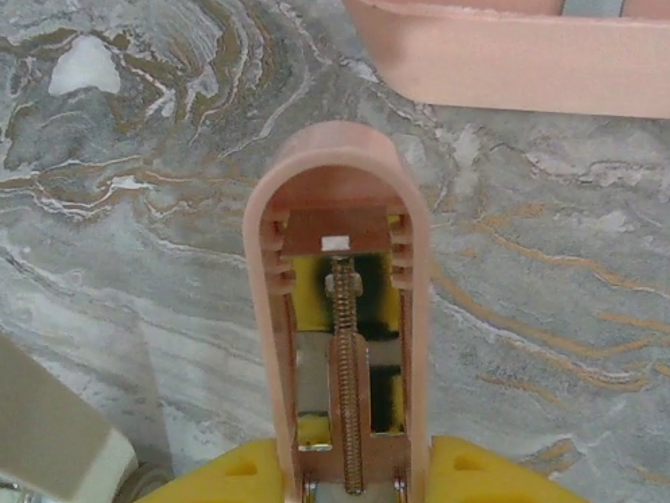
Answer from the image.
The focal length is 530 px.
distance between the open stapler at <337, 190> and the spot at pixel <84, 140>: 4.1 inches
the open stapler at <337, 190> z distance from camera: 2.6 inches
the spot at pixel <146, 119> depth (from camera): 5.5 inches
the spot at pixel <336, 341> distance from lens: 2.9 inches
depth reading for the spot at pixel <442, 343>: 4.5 inches
viewer distance to the spot at pixel <84, 140>: 5.6 inches
depth at the spot at pixel <122, 26>: 5.8 inches
